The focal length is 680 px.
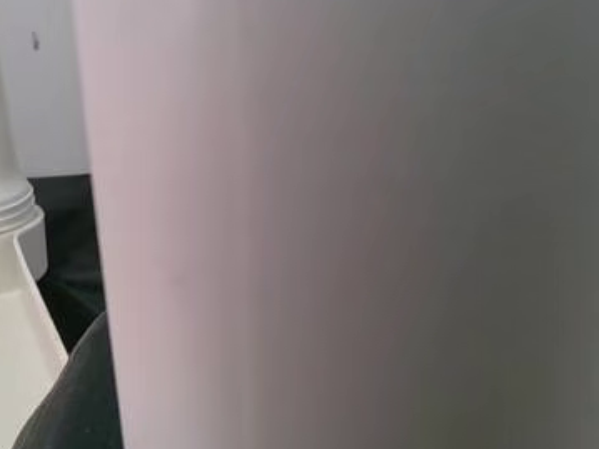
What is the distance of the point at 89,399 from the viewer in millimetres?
62

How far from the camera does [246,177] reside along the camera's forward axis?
44 mm

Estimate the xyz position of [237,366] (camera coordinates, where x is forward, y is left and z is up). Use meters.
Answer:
(0.050, 0.005, -0.010)

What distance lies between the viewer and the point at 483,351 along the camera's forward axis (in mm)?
50

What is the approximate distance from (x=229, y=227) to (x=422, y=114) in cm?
1.5

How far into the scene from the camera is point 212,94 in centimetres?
4.2

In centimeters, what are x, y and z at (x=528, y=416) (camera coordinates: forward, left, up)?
(5.5, -1.8, -1.5)

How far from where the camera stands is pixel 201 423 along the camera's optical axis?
5.2 cm

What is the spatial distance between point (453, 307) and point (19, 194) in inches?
13.92

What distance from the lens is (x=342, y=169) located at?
0.043 meters

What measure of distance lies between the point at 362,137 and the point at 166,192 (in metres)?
0.014

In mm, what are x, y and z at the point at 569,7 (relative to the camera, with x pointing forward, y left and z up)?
(41, -16, 13)

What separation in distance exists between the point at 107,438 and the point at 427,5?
45mm

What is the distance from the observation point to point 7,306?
1.030 ft

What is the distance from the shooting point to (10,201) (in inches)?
13.98

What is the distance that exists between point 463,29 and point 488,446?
3.4cm

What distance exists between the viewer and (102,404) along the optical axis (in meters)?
0.061
